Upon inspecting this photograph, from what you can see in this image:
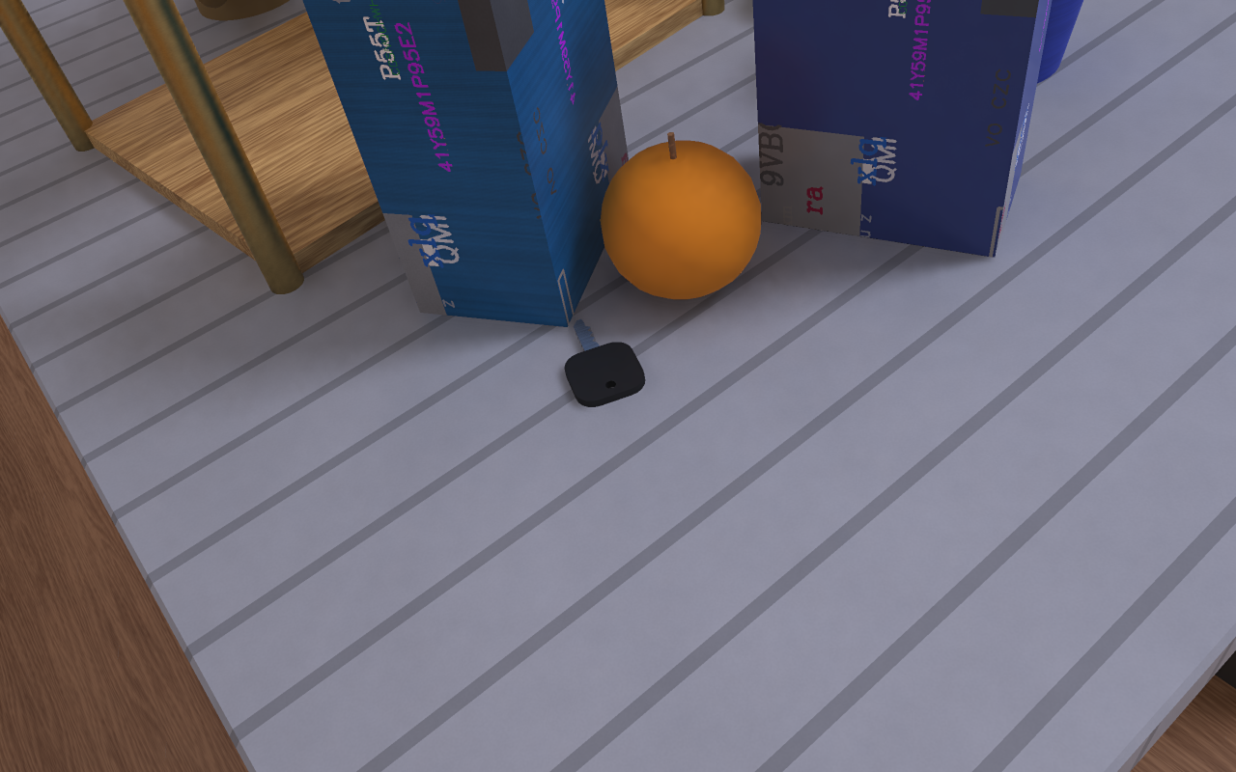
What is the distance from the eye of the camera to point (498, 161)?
0.346 metres

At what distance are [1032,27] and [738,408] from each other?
160mm

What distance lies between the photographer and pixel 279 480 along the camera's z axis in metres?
0.362

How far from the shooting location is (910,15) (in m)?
0.338

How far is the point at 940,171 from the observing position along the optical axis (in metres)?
0.375

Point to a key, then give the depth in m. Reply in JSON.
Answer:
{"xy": [603, 370], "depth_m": 0.374}

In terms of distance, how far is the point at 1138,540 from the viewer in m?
0.296

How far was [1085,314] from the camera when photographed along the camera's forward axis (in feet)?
1.196

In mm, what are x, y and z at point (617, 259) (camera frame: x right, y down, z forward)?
(0, -49, 380)

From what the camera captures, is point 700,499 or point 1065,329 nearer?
point 700,499

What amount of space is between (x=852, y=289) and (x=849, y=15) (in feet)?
0.337

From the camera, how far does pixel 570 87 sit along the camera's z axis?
1.220ft

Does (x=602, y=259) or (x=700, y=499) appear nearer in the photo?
(x=700, y=499)

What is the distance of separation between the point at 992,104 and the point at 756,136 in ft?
0.478

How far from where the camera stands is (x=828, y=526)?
0.315 m

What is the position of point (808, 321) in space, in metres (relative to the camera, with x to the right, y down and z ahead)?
(0.074, -0.025, 0.382)

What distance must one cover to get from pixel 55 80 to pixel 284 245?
8.51 inches

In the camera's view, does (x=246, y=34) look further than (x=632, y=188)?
Yes
